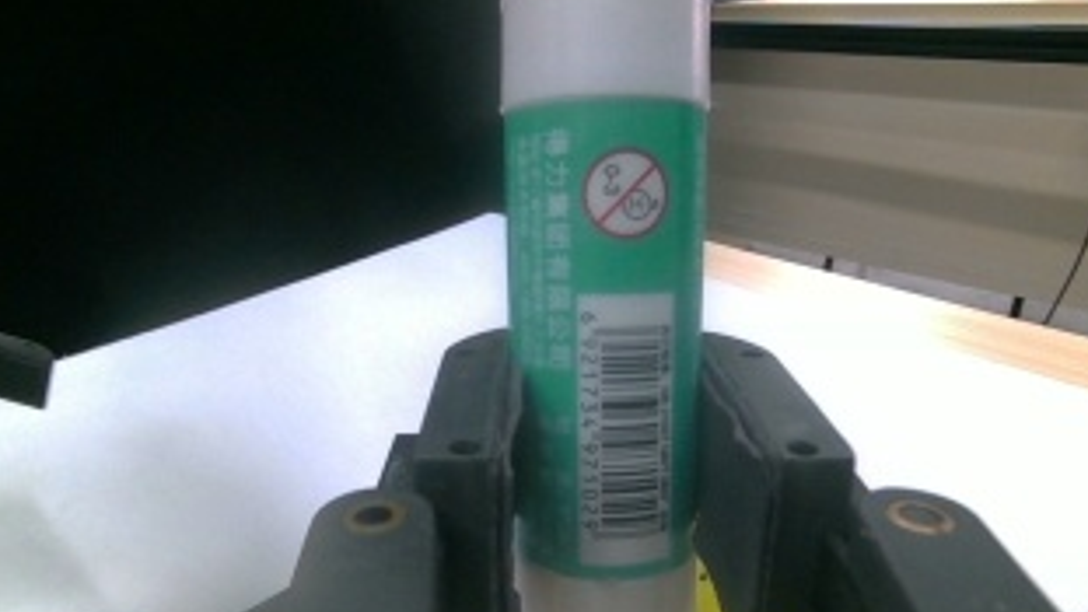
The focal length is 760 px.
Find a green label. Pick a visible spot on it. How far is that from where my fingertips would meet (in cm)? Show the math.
Where the fingertips would meet: pixel (597, 393), depth ≈ 11.2 cm
Green label: pixel (603, 152), depth ≈ 8.4 cm
Ahead = object depth - fingertip depth = 8.4 - 11.2 = -2.8 cm
Right of the fingertips ≈ -0.2 cm
Down from the fingertips ≈ -2.8 cm
Total distance = √(ahead² + right² + down²) = √((-2.8)² + (-0.2)² + (-2.8)²) = 4.0 cm
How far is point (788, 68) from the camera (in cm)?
149.7
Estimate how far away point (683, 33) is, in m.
0.084
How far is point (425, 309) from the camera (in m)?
0.480
